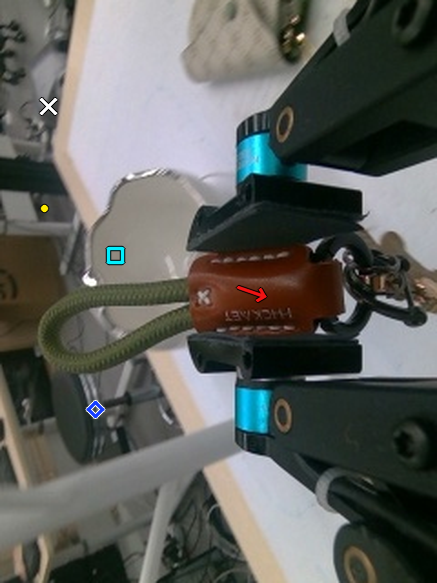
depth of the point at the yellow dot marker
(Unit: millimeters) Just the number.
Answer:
2743
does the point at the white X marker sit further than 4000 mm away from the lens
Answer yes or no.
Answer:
no
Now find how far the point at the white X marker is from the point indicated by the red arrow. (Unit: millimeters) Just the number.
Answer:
2061
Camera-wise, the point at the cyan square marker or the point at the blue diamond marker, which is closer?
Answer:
point at the cyan square marker
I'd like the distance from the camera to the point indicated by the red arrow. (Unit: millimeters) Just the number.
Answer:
91
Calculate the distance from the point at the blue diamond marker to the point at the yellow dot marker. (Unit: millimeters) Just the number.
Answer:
2085
